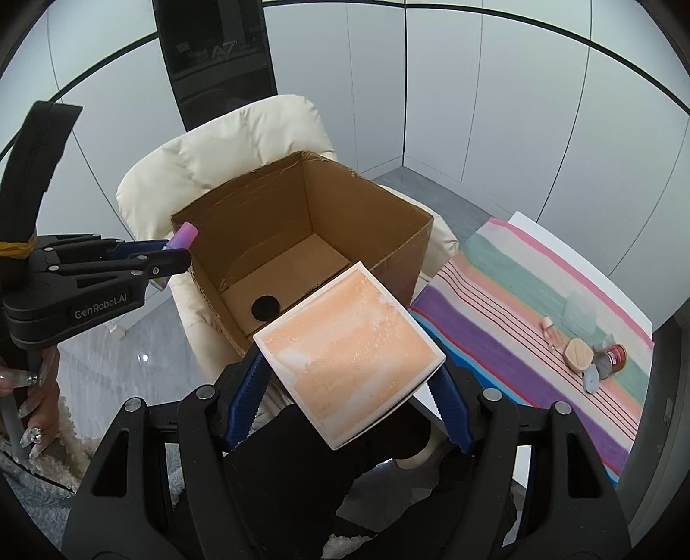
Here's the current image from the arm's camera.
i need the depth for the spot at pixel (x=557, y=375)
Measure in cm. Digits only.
32.2
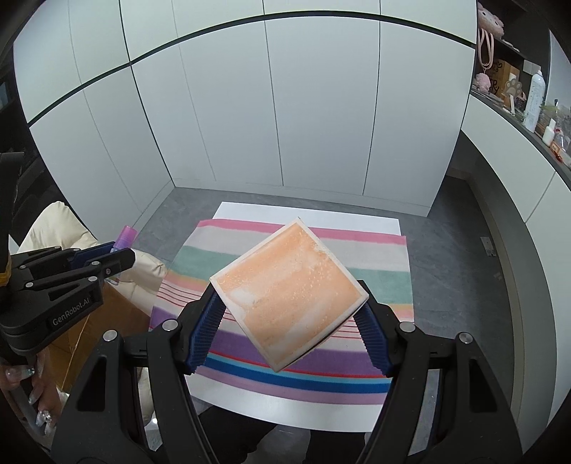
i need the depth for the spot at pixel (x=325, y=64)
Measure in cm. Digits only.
72.0
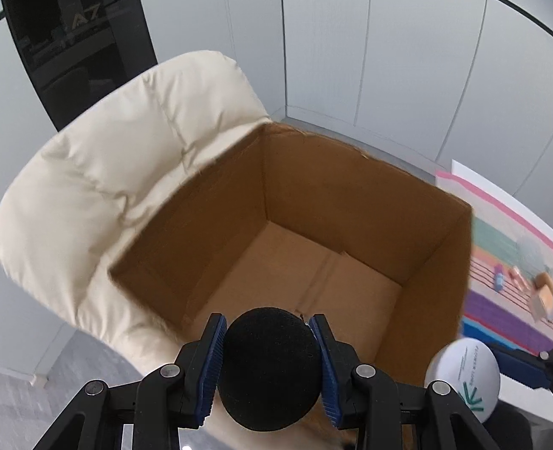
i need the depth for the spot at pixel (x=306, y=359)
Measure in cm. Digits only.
9.1
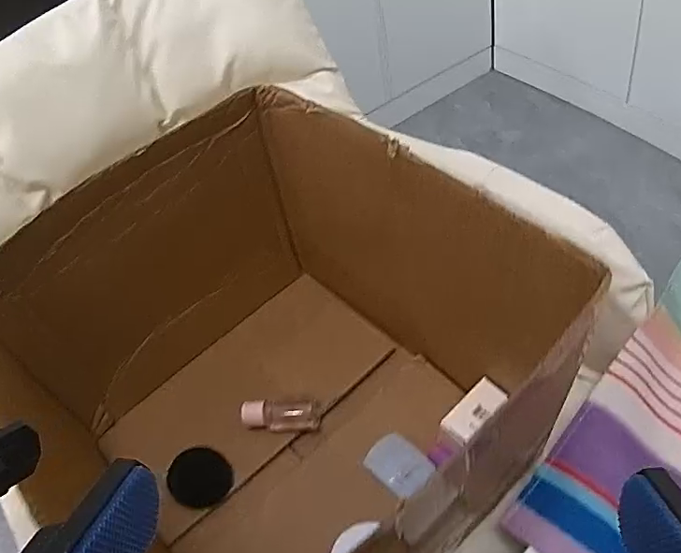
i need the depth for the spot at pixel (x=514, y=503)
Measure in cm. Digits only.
36.5
